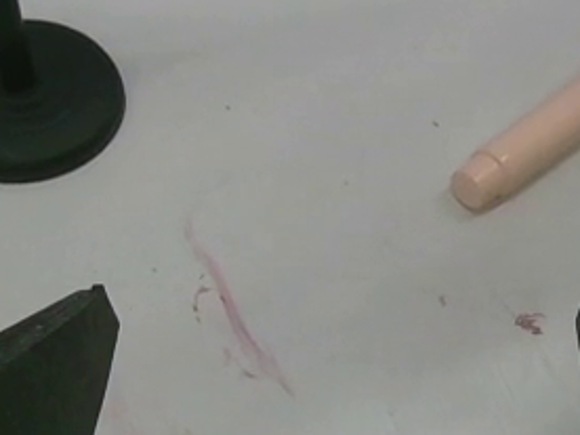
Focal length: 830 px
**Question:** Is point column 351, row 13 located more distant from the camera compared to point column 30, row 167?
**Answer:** Yes.

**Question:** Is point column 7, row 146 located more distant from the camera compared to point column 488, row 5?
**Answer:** No.

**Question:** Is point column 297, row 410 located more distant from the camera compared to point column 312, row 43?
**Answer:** No.

